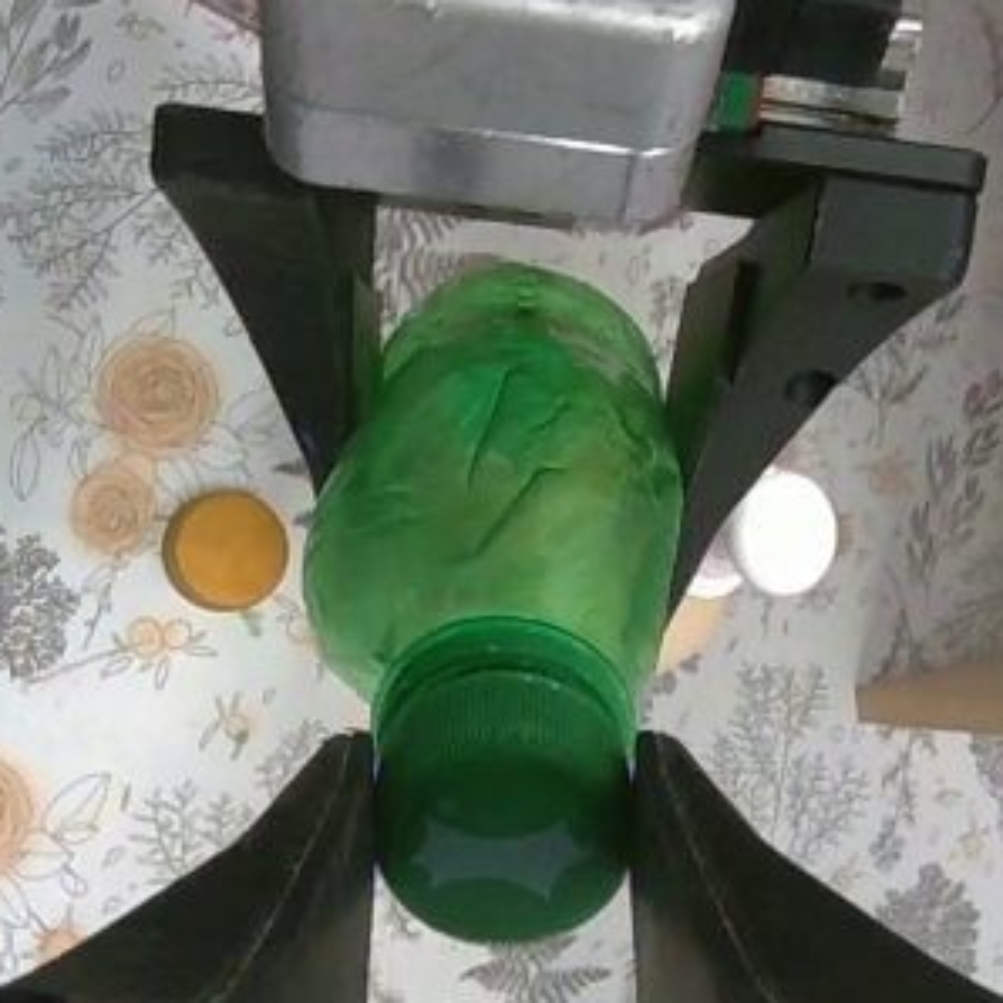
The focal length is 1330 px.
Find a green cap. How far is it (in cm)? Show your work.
Pixel: (506, 732)
Endpoints: (504, 620), (504, 940)
Apparent size = 940 - 620 = 320 px
True size: about 3.5 cm
Distance = focal length * true size / apparent size = 1330 * 3.5 / 320 = 14.5 cm
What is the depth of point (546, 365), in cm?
19.9
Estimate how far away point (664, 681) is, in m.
0.52
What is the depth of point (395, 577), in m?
0.18
